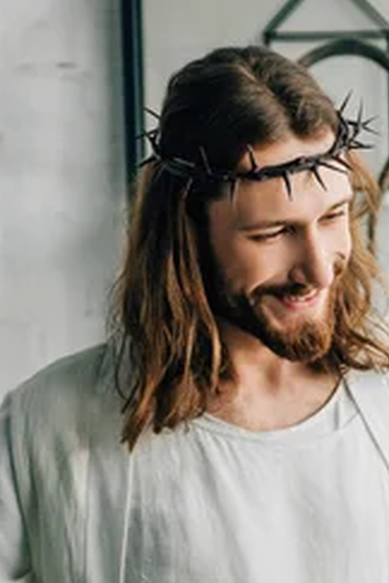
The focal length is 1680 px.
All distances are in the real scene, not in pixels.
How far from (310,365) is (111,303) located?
0.63 ft

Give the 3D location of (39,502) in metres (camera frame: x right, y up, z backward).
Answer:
(-0.13, -0.17, -1.38)

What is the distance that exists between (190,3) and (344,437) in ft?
3.59

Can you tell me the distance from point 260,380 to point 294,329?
85mm

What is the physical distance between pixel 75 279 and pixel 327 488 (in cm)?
106

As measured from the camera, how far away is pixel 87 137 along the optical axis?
234cm

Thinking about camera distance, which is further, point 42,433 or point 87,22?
point 87,22

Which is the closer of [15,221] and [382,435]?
[382,435]

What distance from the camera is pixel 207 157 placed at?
1328 millimetres

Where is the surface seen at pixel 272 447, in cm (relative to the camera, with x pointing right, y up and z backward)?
(6, -13, -135)

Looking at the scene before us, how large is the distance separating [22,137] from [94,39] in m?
0.17

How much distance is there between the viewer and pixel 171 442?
1358 millimetres

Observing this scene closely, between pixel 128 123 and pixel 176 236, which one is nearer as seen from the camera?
pixel 176 236

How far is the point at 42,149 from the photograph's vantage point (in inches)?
92.2

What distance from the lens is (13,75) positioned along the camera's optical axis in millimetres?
2340

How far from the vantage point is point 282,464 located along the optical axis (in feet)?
4.42

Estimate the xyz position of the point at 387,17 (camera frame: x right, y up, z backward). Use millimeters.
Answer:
(265, 374, -2309)

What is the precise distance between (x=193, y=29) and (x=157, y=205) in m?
0.98

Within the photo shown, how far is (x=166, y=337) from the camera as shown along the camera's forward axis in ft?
4.43

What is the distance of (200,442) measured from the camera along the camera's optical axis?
135 centimetres

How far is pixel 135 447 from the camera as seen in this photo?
4.46 feet
